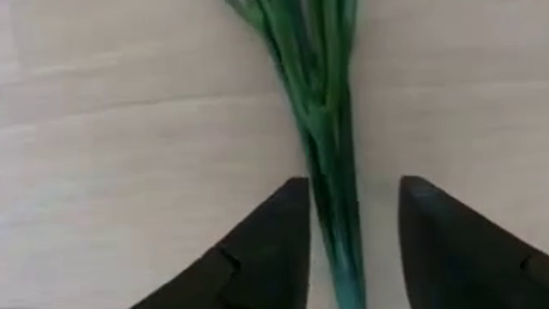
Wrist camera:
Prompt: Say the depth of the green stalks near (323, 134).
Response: 110 millimeters

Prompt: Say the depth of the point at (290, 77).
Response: 109 millimeters

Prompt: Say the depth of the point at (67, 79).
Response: 117 millimeters

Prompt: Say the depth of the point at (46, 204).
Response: 122 millimeters

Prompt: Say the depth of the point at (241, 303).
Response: 61 millimeters

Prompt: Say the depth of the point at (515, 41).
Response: 111 millimeters

